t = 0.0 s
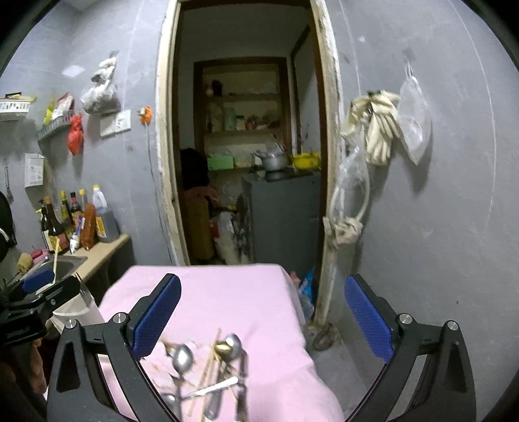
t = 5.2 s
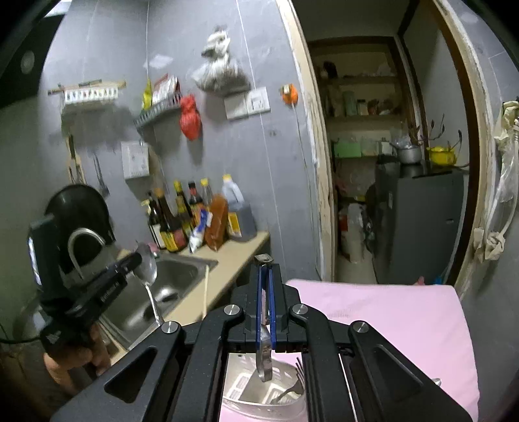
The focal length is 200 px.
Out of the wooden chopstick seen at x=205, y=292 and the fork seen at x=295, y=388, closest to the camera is the fork.
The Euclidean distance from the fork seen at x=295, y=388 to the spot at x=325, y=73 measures 82.9in.
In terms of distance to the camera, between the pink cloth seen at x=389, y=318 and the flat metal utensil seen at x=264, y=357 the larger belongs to the pink cloth.
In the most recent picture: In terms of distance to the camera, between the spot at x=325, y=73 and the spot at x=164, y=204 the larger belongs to the spot at x=325, y=73.
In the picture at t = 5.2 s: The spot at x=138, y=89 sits 28.0in from the camera.
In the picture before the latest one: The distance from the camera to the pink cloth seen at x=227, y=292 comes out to 17.5in.
